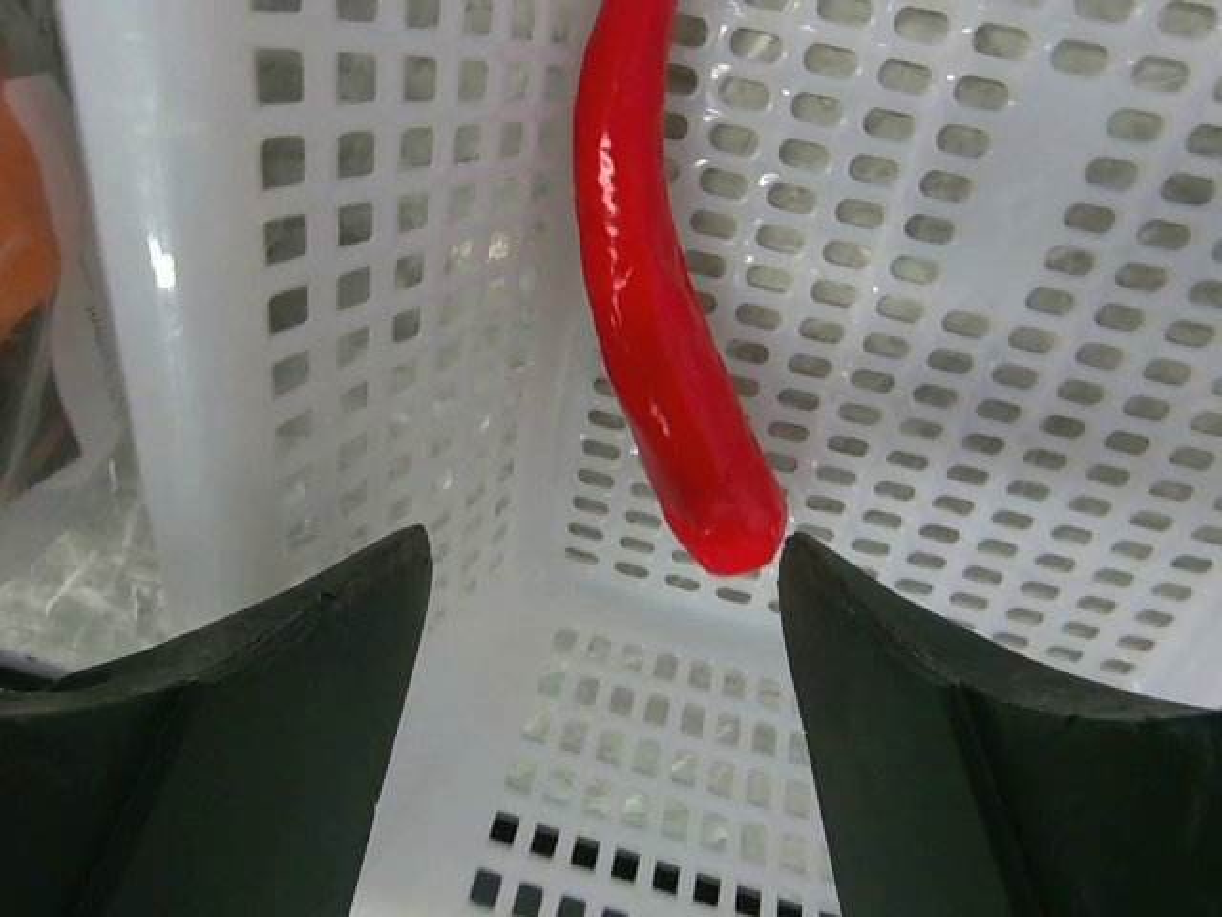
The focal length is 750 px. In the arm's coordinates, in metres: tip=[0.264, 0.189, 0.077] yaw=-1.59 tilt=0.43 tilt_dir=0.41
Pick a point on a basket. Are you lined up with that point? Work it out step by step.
Basket: at (944, 205)
Spot straight below the gripper: (631, 467)
Error right in the picture ≈ 0.065 m
Error up in the picture ≈ 0.057 m
Picture right, in the arm's axes = (cos(yaw), sin(yaw)) = (cos(-1.59), sin(-1.59)) = (-0.019, -1.000)
Picture up, in the arm's axes = (-sin(yaw), cos(yaw)) = (1.000, -0.019)
Move = error right * picture right + error up * picture up = 0.065 * (-0.019, -1.000) + 0.057 * (1.000, -0.019) = (0.056, -0.066) m
Target = tip + move = (0.264, 0.189) + (0.056, -0.066) = (0.320, 0.123) m
Distance to move = sqrt(0.056^2 + (-0.066)^2) = 0.087 m
Lined up (within 0.02 m)? 0.087 >= 0.02, so no
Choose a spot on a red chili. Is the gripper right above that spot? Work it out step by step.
Red chili: at (707, 467)
Spot straight below the gripper: (631, 467)
Error right in the picture ≈ 0.019 m
Error up in the picture ≈ 0.003 m
Picture right, in the arm's axes = (cos(yaw), sin(yaw)) = (cos(-1.59), sin(-1.59)) = (-0.019, -1.000)
Picture up, in the arm's axes = (-sin(yaw), cos(yaw)) = (1.000, -0.019)
Move = error right * picture right + error up * picture up = 0.019 * (-0.019, -1.000) + 0.003 * (1.000, -0.019) = (0.003, -0.019) m
Target = tip + move = (0.264, 0.189) + (0.003, -0.019) = (0.267, 0.170) m
Distance to move = sqrt(0.003^2 + (-0.019)^2) = 0.019 m
Lined up (within 0.02 m)? 0.019 < 0.02, so yes
